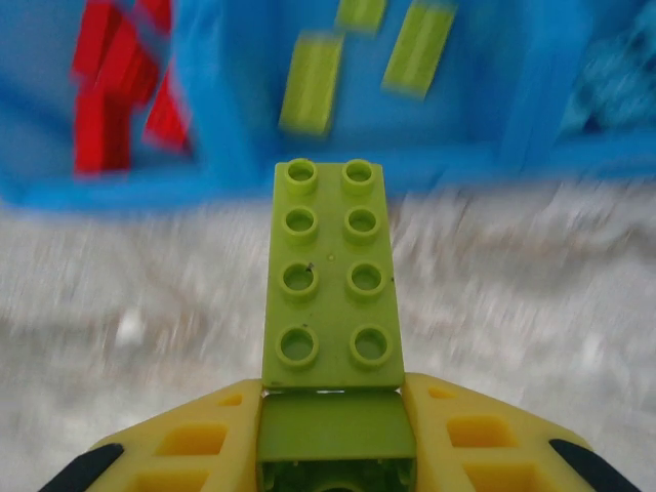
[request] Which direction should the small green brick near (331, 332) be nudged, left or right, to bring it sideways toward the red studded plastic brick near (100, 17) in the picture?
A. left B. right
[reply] A
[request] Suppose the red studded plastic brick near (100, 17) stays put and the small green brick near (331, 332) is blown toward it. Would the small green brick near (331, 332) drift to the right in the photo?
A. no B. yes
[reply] A
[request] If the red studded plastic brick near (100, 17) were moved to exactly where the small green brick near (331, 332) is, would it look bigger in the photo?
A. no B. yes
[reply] B
